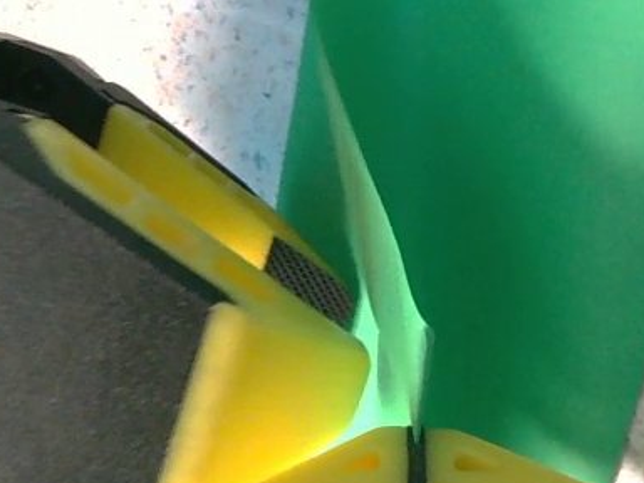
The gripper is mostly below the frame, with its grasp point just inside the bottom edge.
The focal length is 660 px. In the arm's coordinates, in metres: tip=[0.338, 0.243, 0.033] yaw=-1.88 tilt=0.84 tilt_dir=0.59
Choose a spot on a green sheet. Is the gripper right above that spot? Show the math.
Green sheet: pixel (525, 41)
Spot straight below the gripper: (513, 426)
Gap right in the picture ≈ 0.005 m
Gap up in the picture ≈ 0.064 m
Picture right, in the arm's axes = (cos(yaw), sin(yaw)) = (cos(-1.88), sin(-1.88)) = (-0.304, -0.953)
Picture up, in the arm's axes = (-sin(yaw), cos(yaw)) = (0.953, -0.304)
Move = gap right × picture right + gap up × picture up = 0.005 × (-0.304, -0.953) + 0.064 × (0.953, -0.304) = (0.059, -0.024) m
Target = tip + move = (0.338, 0.243) + (0.059, -0.024) = (0.397, 0.219) m
Length of the move = √(0.059² + (-0.024)²) = 0.064 m
Lined up (within 0.02 m)? 0.064 ≥ 0.02, so no
